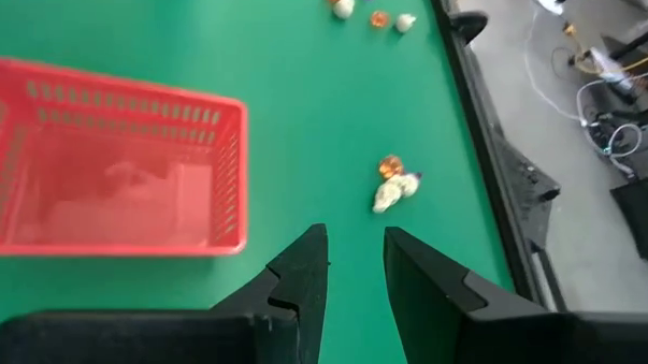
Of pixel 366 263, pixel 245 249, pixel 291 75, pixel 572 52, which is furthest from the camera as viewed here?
pixel 572 52

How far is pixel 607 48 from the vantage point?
3.237 m

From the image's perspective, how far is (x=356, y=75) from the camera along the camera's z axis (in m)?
0.407

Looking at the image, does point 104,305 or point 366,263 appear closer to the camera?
point 104,305

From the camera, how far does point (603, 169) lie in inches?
93.27

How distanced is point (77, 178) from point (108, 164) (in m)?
0.021

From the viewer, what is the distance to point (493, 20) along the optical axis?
2.524 metres

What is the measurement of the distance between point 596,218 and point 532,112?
30.22 inches

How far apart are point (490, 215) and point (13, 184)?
0.447 m

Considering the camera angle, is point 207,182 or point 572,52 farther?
point 572,52

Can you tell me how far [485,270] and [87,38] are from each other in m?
0.444

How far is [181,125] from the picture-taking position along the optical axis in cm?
26.4

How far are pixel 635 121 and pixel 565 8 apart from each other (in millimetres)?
1338

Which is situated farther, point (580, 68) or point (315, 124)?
point (580, 68)

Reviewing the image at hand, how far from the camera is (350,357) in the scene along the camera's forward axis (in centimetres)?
28.2

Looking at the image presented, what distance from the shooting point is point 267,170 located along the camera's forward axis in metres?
0.315

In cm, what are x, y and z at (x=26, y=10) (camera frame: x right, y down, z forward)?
(-24.0, -13.9, 27.6)

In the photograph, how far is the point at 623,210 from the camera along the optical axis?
2.268 metres

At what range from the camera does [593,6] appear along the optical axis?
11.492 feet

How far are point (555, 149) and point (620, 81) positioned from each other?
1154mm

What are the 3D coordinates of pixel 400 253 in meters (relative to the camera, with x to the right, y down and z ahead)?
(0.019, 0.017, 0.084)

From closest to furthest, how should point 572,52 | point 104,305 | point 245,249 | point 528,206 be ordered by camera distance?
point 104,305, point 245,249, point 528,206, point 572,52

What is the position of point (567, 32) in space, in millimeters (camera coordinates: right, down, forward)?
(2158, -1323, 3015)
